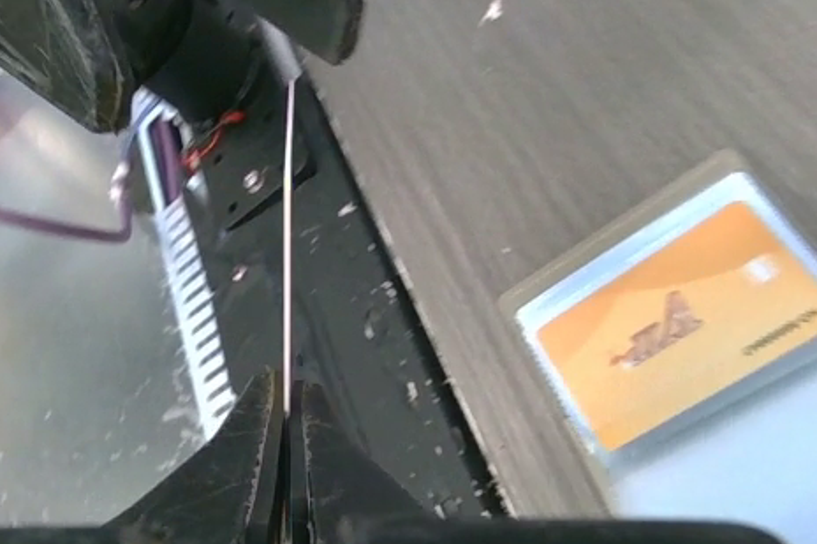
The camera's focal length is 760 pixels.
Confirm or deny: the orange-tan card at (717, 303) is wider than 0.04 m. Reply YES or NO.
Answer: YES.
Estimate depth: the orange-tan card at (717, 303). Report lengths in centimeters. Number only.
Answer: 25.7
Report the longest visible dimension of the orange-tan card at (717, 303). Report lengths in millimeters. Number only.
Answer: 86
